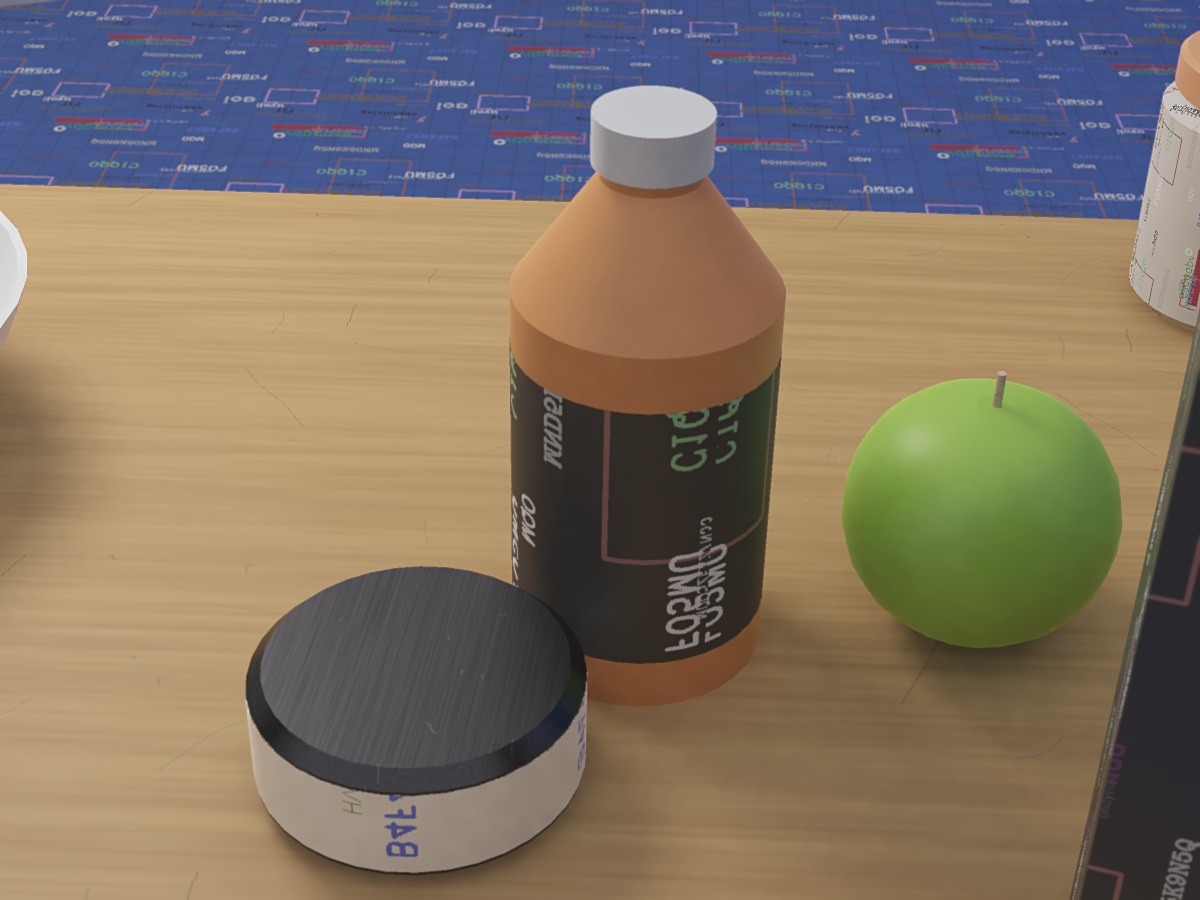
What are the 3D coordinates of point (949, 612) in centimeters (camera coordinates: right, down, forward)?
(9.3, 4.3, 51.3)

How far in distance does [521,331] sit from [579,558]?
62 mm

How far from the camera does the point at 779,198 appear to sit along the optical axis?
2830 millimetres

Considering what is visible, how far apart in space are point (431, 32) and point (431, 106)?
0.308 metres

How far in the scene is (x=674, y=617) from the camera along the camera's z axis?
505 millimetres

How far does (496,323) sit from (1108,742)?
13.26 inches

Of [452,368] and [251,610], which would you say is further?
[452,368]

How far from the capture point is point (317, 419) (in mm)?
634

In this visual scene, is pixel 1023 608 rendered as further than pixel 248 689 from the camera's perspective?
Yes

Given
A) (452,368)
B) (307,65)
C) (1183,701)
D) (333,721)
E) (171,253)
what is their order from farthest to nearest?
(307,65) > (171,253) > (452,368) > (333,721) > (1183,701)

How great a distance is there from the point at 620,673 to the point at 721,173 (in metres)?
2.434

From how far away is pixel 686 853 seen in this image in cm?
47.6

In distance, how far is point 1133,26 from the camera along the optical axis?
11.191 ft

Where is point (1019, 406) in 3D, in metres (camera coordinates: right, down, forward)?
(0.112, -0.012, 0.518)

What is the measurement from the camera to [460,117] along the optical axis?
3.045m

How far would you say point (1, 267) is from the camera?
63.0cm

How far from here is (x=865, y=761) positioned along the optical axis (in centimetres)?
50.4
